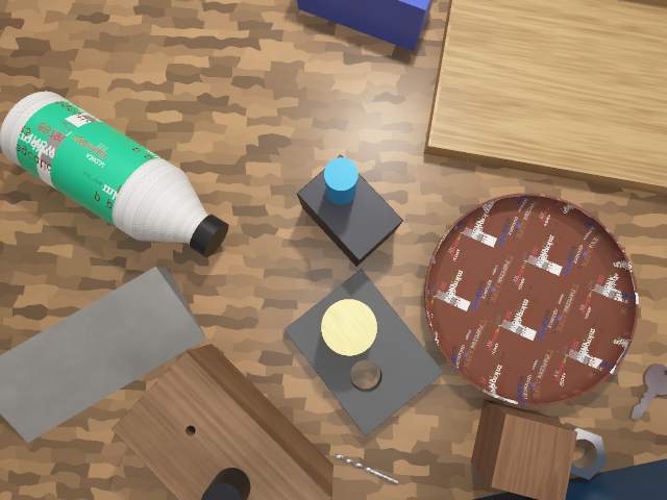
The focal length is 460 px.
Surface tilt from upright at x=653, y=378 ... 90°
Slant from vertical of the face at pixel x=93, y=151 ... 75°
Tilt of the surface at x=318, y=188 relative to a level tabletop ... 0°
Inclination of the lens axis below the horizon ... 83°
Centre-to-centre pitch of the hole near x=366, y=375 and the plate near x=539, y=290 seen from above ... 137 millimeters
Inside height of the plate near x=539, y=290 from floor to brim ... 16 millimeters
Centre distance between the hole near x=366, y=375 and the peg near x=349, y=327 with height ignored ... 41 millimeters
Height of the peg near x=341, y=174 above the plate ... 41 millimeters
